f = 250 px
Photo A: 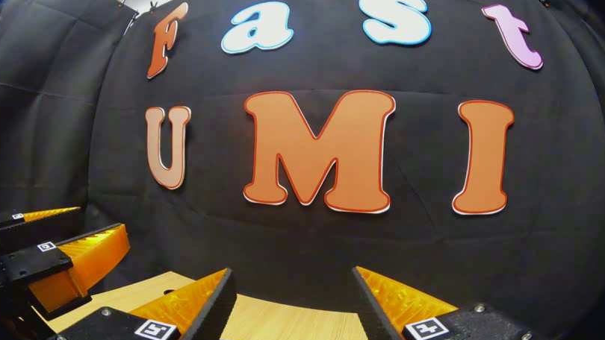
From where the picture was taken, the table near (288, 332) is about 48 cm away.
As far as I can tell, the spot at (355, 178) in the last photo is 51 cm from the camera.
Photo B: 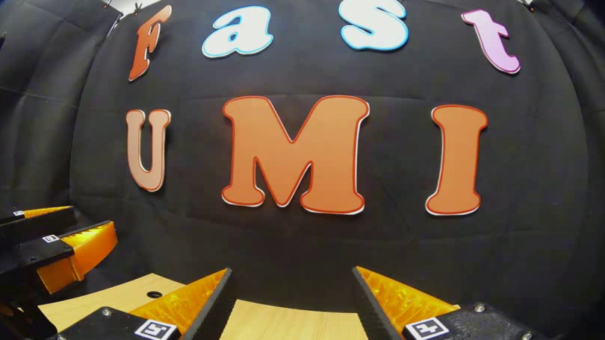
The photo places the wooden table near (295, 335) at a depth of 48 cm.
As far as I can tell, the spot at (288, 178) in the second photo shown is 55 cm from the camera.
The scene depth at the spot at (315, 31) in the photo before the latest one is 51 cm.
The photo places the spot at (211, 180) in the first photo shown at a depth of 60 cm.
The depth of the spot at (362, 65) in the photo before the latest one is 49 cm.
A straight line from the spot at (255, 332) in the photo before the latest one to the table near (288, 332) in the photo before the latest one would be 8 cm long.
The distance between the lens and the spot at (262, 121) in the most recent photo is 55 cm.
